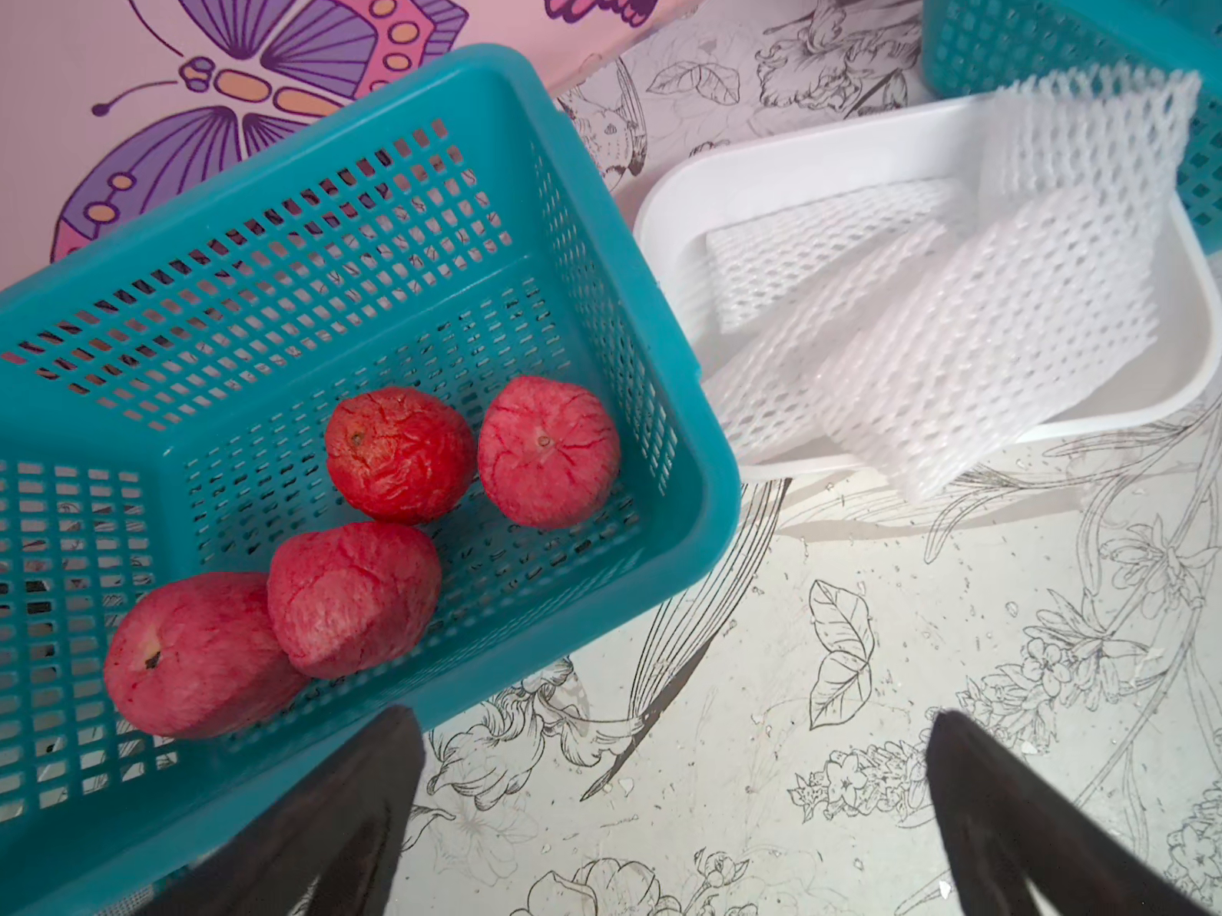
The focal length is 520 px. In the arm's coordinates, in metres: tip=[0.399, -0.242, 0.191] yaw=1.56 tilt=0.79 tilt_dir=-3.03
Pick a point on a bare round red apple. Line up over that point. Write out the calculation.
Bare round red apple: pixel (201, 674)
Going straight down, the gripper lands at: (717, 668)
Gap right in the image ≈ -0.221 m
Gap up in the image ≈ 0.000 m
Image right, in the arm's axes = (cos(yaw), sin(yaw)) = (cos(1.56), sin(1.56)) = (0.011, 1.000)
Image up, in the arm's axes = (-sin(yaw), cos(yaw)) = (-1.000, 0.011)
Move = gap right × image right + gap up × image up = -0.221 × (0.011, 1.000) + 0.000 × (-1.000, 0.011) = (-0.002, -0.221) m
Goal = tip + move = (0.399, -0.242) + (-0.002, -0.221) = (0.397, -0.463) m
Distance to move = √((-0.002)² + (-0.221)²) = 0.221 m
Lined up to begin with (within 0.02 m)? 0.221 ≥ 0.02, so no
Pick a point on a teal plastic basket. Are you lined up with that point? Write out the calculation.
Teal plastic basket: pixel (411, 249)
Going straight down, the gripper lands at: (717, 668)
Gap right in the image ≈ -0.170 m
Gap up in the image ≈ 0.215 m
Image right, in the arm's axes = (cos(yaw), sin(yaw)) = (cos(1.56), sin(1.56)) = (0.011, 1.000)
Image up, in the arm's axes = (-sin(yaw), cos(yaw)) = (-1.000, 0.011)
Move = gap right × image right + gap up × image up = -0.170 × (0.011, 1.000) + 0.215 × (-1.000, 0.011) = (-0.217, -0.168) m
Goal = tip + move = (0.399, -0.242) + (-0.217, -0.168) = (0.182, -0.410) m
Distance to move = √((-0.217)² + (-0.168)²) = 0.274 m
Lined up (within 0.02 m)? 0.274 ≥ 0.02, so no
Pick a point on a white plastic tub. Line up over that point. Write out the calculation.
White plastic tub: pixel (733, 184)
Going straight down, the gripper lands at: (717, 668)
Gap right in the image ≈ 0.017 m
Gap up in the image ≈ 0.229 m
Image right, in the arm's axes = (cos(yaw), sin(yaw)) = (cos(1.56), sin(1.56)) = (0.011, 1.000)
Image up, in the arm's axes = (-sin(yaw), cos(yaw)) = (-1.000, 0.011)
Move = gap right × image right + gap up × image up = 0.017 × (0.011, 1.000) + 0.229 × (-1.000, 0.011) = (-0.229, 0.020) m
Goal = tip + move = (0.399, -0.242) + (-0.229, 0.020) = (0.170, -0.222) m
Distance to move = √((-0.229)² + 0.020²) = 0.230 m
Lined up to begin with (within 0.02 m)? 0.230 ≥ 0.02, so no
